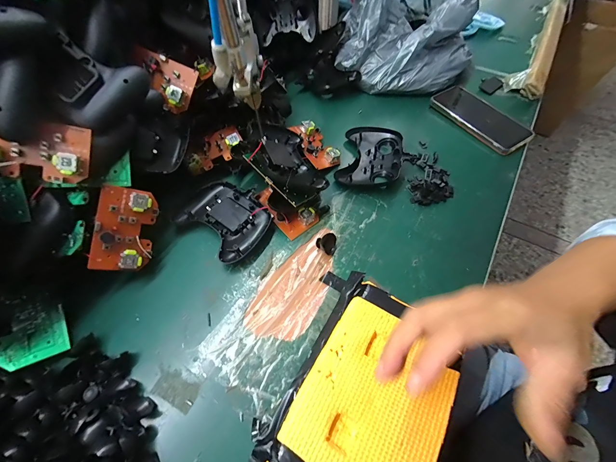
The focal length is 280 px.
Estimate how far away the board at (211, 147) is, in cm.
40.4
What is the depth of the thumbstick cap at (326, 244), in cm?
34.4
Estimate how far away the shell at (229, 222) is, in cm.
36.5
